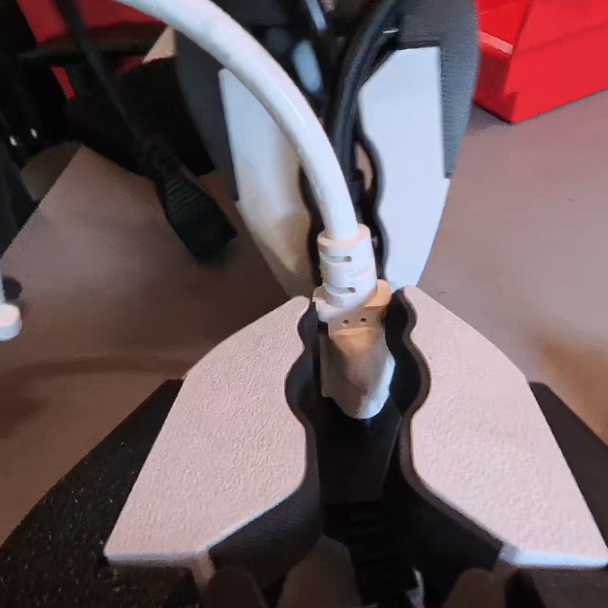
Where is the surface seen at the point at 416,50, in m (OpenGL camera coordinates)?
(0.037, 0.079, -0.150)

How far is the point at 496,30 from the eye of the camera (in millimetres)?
432

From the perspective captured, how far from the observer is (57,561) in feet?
0.21

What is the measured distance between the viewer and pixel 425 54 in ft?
0.49

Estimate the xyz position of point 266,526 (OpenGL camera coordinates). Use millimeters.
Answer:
(-5, -32, -67)

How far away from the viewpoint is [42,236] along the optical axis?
1.053ft

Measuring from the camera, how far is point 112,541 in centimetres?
6.7

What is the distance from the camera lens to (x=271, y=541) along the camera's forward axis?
0.07 m

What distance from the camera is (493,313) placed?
0.703 ft

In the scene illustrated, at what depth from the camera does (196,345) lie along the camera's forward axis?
235mm

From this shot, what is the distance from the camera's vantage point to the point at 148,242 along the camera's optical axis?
298 mm

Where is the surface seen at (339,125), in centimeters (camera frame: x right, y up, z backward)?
(1.1, 4.9, -13.3)
